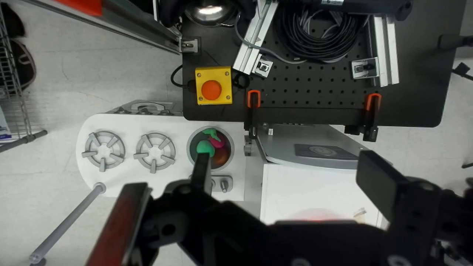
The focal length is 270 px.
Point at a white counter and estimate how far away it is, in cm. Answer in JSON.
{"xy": [166, 122], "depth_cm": 91.8}
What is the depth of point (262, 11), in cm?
53.2
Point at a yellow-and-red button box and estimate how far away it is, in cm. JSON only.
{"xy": [201, 79], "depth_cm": 54.9}
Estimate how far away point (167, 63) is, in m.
1.32
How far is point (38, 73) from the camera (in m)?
1.32
